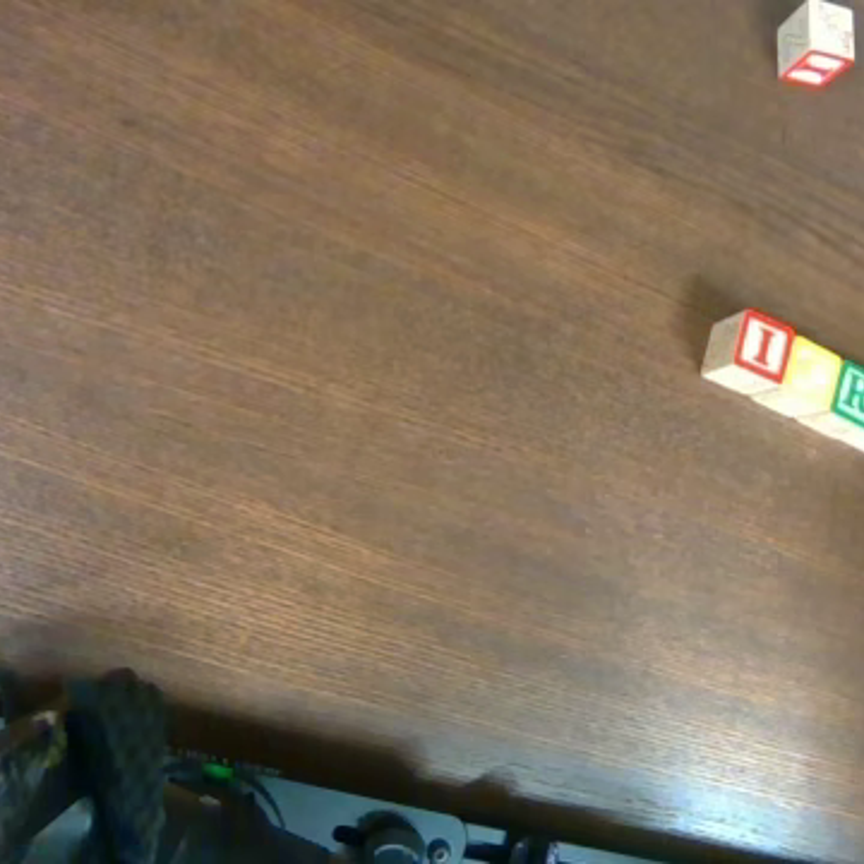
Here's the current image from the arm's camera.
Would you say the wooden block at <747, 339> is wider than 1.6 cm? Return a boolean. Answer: true
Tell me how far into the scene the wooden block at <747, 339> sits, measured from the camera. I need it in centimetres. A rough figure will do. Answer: about 38 cm
